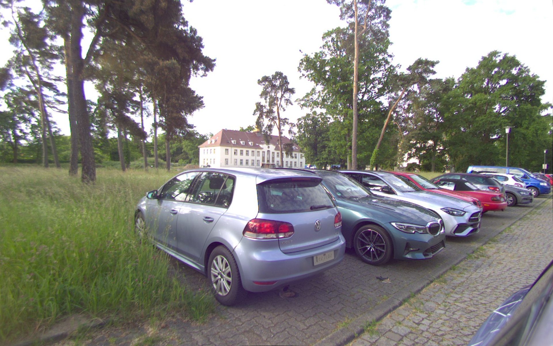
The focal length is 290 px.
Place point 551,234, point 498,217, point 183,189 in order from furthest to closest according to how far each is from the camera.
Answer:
point 498,217 > point 551,234 > point 183,189

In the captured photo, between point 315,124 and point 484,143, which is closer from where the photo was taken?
point 484,143

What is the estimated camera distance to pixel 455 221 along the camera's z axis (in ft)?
20.2

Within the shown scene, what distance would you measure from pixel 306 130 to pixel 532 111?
47.1 metres

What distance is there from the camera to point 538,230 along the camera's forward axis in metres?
7.43

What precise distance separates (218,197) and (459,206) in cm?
553

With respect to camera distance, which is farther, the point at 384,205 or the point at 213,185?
the point at 384,205

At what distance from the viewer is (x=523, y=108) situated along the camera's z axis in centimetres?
5932

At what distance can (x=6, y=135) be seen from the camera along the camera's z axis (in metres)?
72.7

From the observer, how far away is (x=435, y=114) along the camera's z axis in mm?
62187

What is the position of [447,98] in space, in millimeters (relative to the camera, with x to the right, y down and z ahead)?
(32745, -12915, 53719)

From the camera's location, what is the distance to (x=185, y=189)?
412 cm

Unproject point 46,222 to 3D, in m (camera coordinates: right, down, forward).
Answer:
(-2.82, 0.63, 3.55)

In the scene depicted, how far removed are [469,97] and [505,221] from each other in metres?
55.1

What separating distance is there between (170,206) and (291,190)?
73.9 inches

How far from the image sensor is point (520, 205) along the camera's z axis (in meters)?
13.2

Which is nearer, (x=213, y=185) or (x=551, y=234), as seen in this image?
(x=213, y=185)

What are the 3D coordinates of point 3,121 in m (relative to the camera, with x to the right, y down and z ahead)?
(-68.90, -11.93, 73.13)

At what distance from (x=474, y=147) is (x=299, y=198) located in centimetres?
6277

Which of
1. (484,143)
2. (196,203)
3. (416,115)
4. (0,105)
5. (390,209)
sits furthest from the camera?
(0,105)

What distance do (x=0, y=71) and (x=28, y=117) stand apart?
97.4 meters

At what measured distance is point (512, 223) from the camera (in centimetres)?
850

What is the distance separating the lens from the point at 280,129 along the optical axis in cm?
6366
